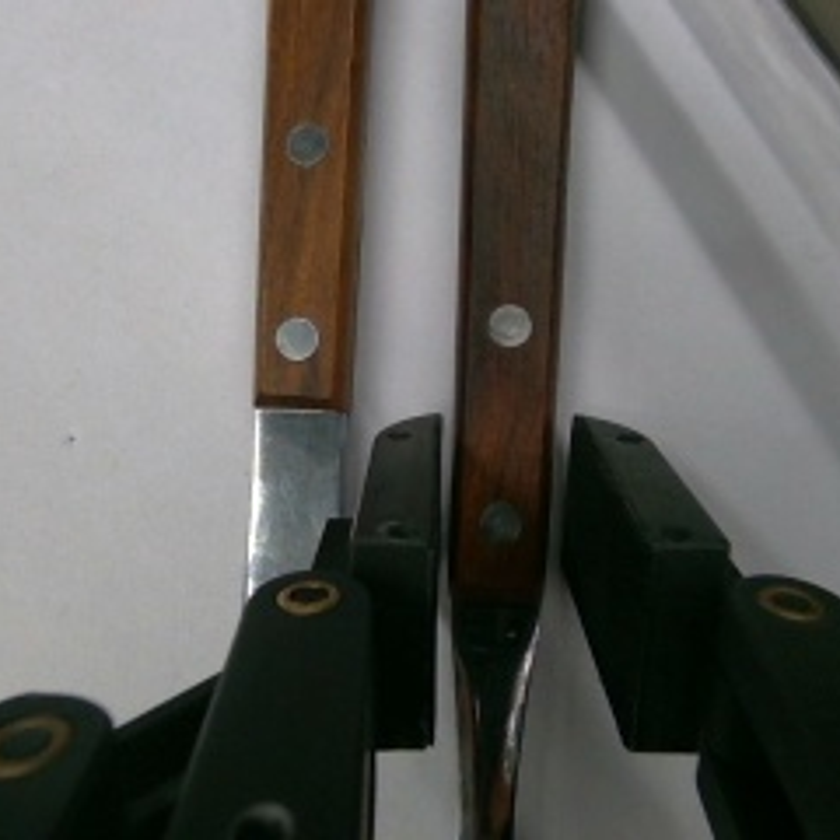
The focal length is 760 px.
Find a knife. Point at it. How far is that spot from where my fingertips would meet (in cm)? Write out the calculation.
Where the fingertips would meet: pixel (490, 464), depth ≈ 11.2 cm
Knife: pixel (302, 162), depth ≈ 10.6 cm
Forward = object depth - fingertip depth = 10.6 - 11.2 = -0.6 cm
Right of the fingertips ≈ -2.7 cm
Down from the fingertips ≈ -4.2 cm
Distance = √(forward² + right² + down²) = √((-0.6)² + (-2.7)² + (-4.2)²) = 5.0 cm
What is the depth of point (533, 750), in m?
0.105
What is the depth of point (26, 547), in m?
0.112
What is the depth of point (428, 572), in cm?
7.1
